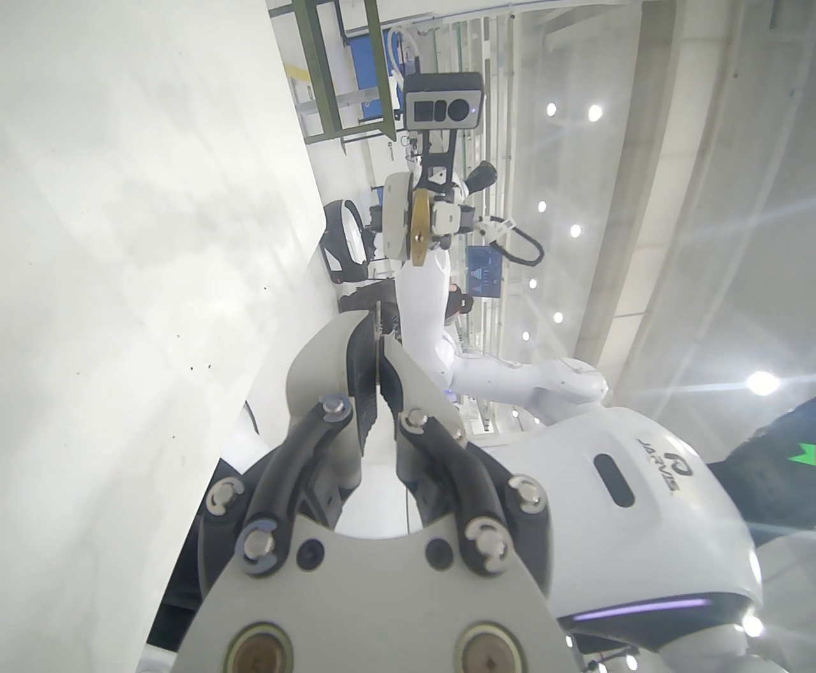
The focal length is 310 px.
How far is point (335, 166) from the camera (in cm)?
354.8
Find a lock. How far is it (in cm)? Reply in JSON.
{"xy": [419, 231], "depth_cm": 19.4}
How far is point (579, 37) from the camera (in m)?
3.57
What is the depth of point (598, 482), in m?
0.37
